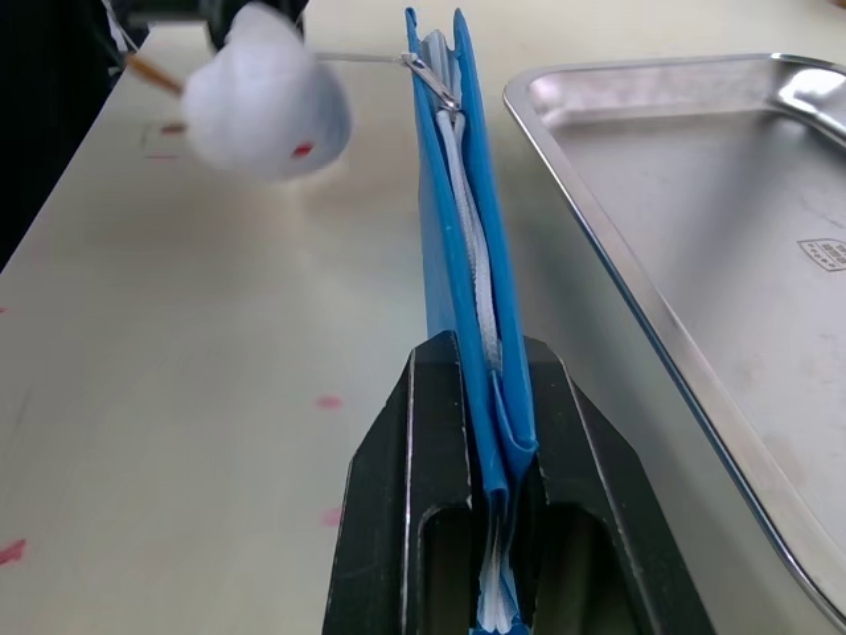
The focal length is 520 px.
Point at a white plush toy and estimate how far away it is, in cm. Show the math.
Pixel: (266, 113)
Edge pixels: (224, 169), (311, 53)
Apparent size = √((311 - 224)² + (169 - 53)²) = 145 px
Physical size ≈ 4.9 cm
Distance = focal length × physical size / apparent size = 520 × 4.9 / 145 = 17.6 cm
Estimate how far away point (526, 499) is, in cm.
6.0
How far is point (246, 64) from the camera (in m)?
0.16
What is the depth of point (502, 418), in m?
0.07
